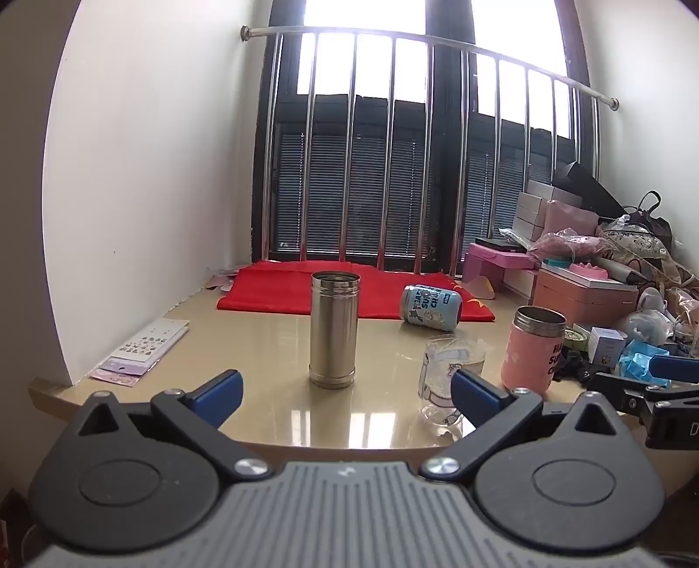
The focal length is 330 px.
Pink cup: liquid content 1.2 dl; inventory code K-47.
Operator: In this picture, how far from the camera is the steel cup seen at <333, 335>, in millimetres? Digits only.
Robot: 410
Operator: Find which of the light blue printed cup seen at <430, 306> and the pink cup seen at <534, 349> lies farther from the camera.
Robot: light blue printed cup
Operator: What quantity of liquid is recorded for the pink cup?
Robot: 1.2 dl
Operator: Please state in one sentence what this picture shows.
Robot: The picture shows a robotic gripper facing a glossy beige surface that holds several cylindrical containers and a red cloth, with a window behind.
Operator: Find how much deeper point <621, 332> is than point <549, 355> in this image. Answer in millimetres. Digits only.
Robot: 147
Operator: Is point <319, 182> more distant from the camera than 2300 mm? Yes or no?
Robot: No.
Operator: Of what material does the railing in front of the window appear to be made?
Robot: It appears to be made of shiny metal.
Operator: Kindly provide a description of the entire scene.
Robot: A gripper with dark jaws and blue pads is positioned before a beige surface on which a tall cylinder, a clear cup, a pink cup and a blue printed can lying on its side are placed. A red cloth lies towards the back, and a cluttered pile of boxes and bags occupies the right side. Behind these, a railing stands in front of a tall window with blinds, between white walls.
